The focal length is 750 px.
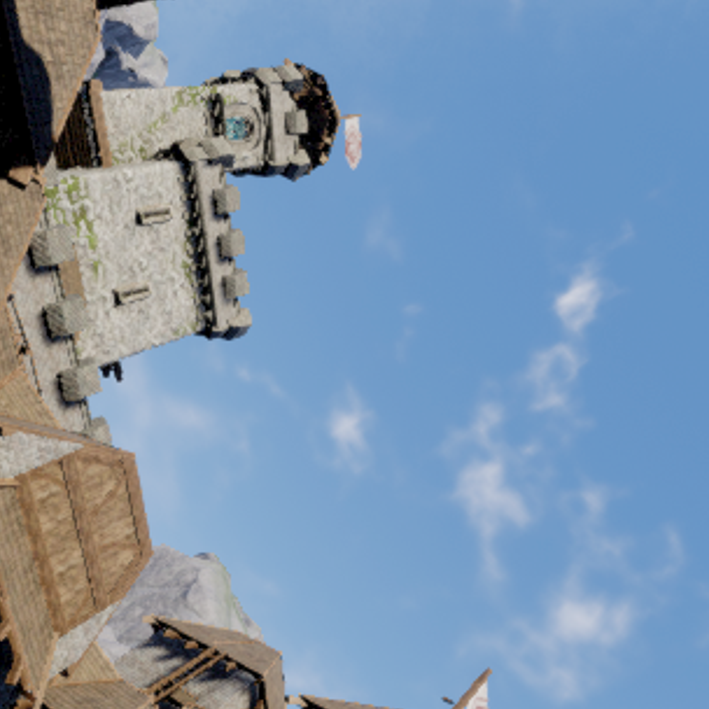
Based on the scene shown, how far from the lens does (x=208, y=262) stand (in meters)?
46.1

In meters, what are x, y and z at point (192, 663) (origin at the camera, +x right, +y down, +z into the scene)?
(-6.68, 12.78, 28.83)

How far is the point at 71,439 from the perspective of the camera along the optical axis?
16903 mm

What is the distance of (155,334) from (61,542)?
2781 cm

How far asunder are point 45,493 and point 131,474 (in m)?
2.39

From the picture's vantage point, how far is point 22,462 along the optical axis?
627 inches

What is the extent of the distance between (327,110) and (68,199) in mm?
27948

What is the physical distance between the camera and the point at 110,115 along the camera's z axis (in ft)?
141

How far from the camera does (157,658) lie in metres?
30.2

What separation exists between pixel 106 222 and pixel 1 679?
28.7 metres

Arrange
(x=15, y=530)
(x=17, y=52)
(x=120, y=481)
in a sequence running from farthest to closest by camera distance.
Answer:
(x=120, y=481) > (x=15, y=530) > (x=17, y=52)

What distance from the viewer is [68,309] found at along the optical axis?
32364 mm

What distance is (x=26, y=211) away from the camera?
16678 millimetres

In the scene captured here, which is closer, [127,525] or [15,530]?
[15,530]

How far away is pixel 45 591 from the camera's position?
16728 mm

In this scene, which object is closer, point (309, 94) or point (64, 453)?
point (64, 453)

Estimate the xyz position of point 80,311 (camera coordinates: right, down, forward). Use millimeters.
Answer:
(-12091, -1711, 32878)

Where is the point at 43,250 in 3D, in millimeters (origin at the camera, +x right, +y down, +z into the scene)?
(-12924, -4091, 31236)

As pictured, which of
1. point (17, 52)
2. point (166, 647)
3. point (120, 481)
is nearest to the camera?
point (17, 52)

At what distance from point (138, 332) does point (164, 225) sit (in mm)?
6240

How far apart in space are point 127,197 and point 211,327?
9.42 metres

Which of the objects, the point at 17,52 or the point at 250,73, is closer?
the point at 17,52

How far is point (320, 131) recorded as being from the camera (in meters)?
59.8
